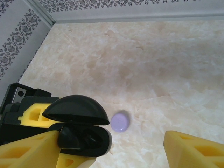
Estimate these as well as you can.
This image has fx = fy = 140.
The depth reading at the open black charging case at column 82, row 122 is ten centimetres.
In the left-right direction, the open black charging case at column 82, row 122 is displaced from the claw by two centimetres to the left.
